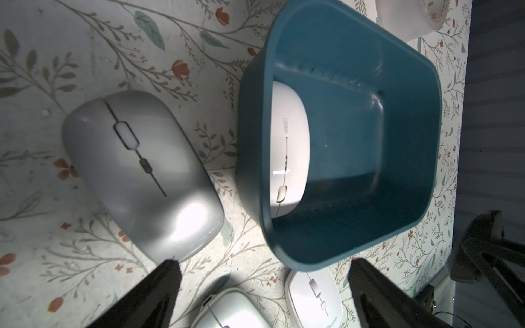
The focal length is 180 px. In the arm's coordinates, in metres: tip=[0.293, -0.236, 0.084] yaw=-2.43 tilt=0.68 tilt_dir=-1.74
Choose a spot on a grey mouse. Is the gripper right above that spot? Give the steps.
Grey mouse: at (130, 151)
Where the gripper would land: (224, 230)
Gap right in the image ≈ -0.057 m
Gap up in the image ≈ 0.057 m
Image right, in the arm's axes = (cos(yaw), sin(yaw)) = (cos(-2.43), sin(-2.43)) = (-0.757, -0.653)
Image up, in the arm's axes = (-sin(yaw), cos(yaw)) = (0.653, -0.757)
Move = gap right × image right + gap up × image up = -0.057 × (-0.757, -0.653) + 0.057 × (0.653, -0.757) = (0.080, -0.006) m
Goal = tip + move = (0.293, -0.236) + (0.080, -0.006) = (0.373, -0.242) m
Distance to move = √(0.080² + (-0.006)²) = 0.080 m
Lined up (within 0.02 m)? 0.080 ≥ 0.02, so no
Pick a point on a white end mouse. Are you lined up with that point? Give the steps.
White end mouse: at (288, 130)
Where the gripper would land: (224, 230)
Gap right in the image ≈ 0.044 m
Gap up in the image ≈ 0.071 m
Image right, in the arm's axes = (cos(yaw), sin(yaw)) = (cos(-2.43), sin(-2.43)) = (-0.757, -0.653)
Image up, in the arm's axes = (-sin(yaw), cos(yaw)) = (0.653, -0.757)
Move = gap right × image right + gap up × image up = 0.044 × (-0.757, -0.653) + 0.071 × (0.653, -0.757) = (0.013, -0.082) m
Goal = tip + move = (0.293, -0.236) + (0.013, -0.082) = (0.306, -0.318) m
Distance to move = √(0.013² + (-0.082)²) = 0.083 m
Lined up (within 0.02 m)? 0.083 ≥ 0.02, so no
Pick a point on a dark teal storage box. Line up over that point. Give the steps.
Dark teal storage box: at (365, 83)
Where the gripper would land: (224, 230)
Gap right in the image ≈ 0.179 m
Gap up in the image ≈ 0.134 m
Image right, in the arm's axes = (cos(yaw), sin(yaw)) = (cos(-2.43), sin(-2.43)) = (-0.757, -0.653)
Image up, in the arm's axes = (-sin(yaw), cos(yaw)) = (0.653, -0.757)
Move = gap right × image right + gap up × image up = 0.179 × (-0.757, -0.653) + 0.134 × (0.653, -0.757) = (-0.048, -0.218) m
Goal = tip + move = (0.293, -0.236) + (-0.048, -0.218) = (0.245, -0.454) m
Distance to move = √((-0.048)² + (-0.218)²) = 0.223 m
Lined up already (within 0.02 m)? 0.223 ≥ 0.02, so no
